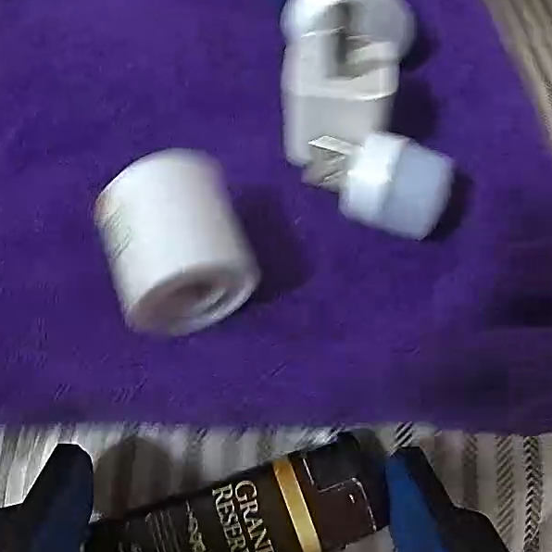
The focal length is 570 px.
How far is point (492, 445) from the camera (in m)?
0.12
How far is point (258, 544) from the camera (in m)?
0.11
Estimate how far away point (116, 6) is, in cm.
20.3
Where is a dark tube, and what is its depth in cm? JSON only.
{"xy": [228, 538], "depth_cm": 11.2}
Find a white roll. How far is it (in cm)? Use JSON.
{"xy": [177, 256], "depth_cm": 11.6}
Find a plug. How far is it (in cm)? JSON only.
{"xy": [344, 70], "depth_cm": 13.6}
